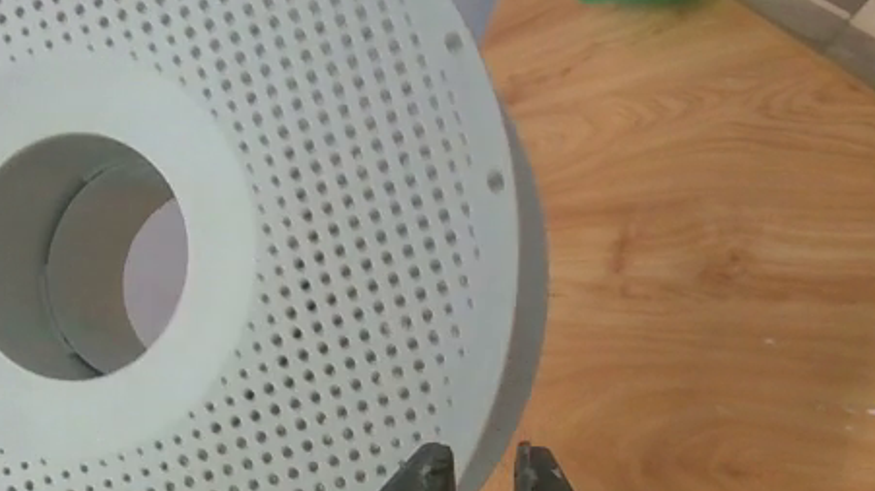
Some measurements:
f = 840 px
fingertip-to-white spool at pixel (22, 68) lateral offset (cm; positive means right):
-10.1
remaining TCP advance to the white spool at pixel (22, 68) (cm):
8.4
